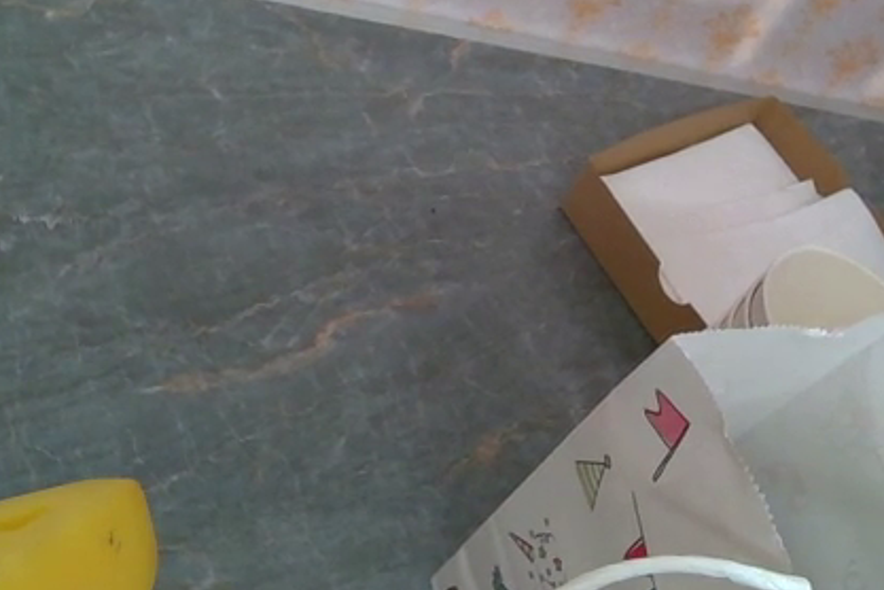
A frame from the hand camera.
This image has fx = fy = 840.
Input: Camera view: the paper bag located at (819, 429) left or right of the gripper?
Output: Right
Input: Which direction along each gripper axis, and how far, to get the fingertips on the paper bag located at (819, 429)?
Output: Right: 0.103m, down: 0.145m, forward: 0.185m
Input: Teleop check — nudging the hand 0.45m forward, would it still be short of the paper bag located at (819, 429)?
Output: No
